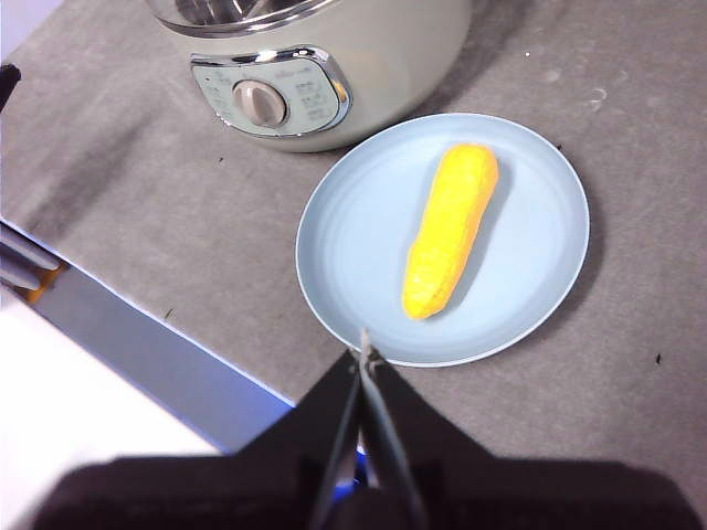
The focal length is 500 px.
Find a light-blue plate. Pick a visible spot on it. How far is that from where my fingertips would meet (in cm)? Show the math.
Where the fingertips would meet: at (361, 359), depth ≈ 13.4 cm
Light-blue plate: at (343, 253), depth ≈ 37.4 cm
Ahead = object depth − fingertip depth = 37.4 − 13.4 = 24.0 cm
Right of the fingertips ≈ -1.4 cm
Down from the fingertips ≈ -3.3 cm
Straight-line distance = √(ahead² + right² + down²) = √(24.0² + (-1.4)² + (-3.3)²) = 24.3 cm
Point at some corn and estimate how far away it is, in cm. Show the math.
Position in the image: (450, 228)
Edge pixels: (417, 319), (477, 145)
Size in the image = √((477 − 417)² + (319 − 145)²) = 184 px
Real size ≈ 12.7 cm
Depth = focal length × real size ÷ size in the image = 500 × 12.7 ÷ 184 = 34.5 cm
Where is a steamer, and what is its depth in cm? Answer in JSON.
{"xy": [387, 65], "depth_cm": 36.0}
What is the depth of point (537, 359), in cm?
30.4
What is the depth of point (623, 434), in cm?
27.2
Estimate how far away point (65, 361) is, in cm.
41.8
